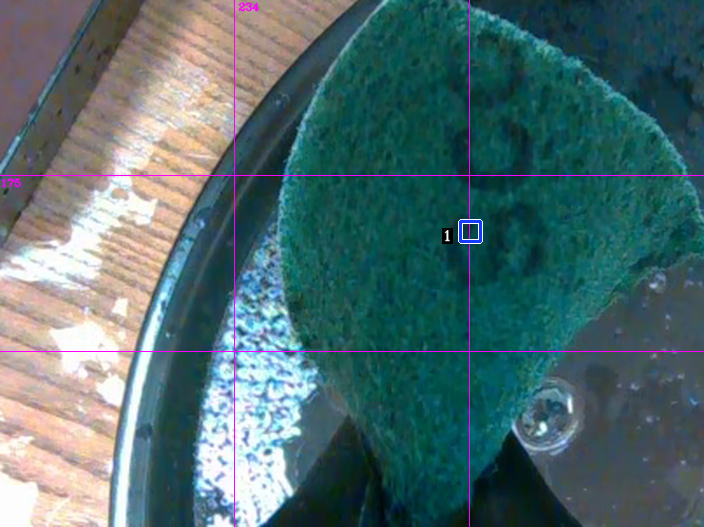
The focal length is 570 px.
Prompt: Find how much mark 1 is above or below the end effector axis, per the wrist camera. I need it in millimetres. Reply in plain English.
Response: Mark 1 is 40 millimetres up.

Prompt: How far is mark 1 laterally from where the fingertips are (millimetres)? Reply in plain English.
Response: My estimate is 7 millimetres to the right.

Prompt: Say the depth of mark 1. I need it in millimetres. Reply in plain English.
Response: I'd estimate 70 millimetres.

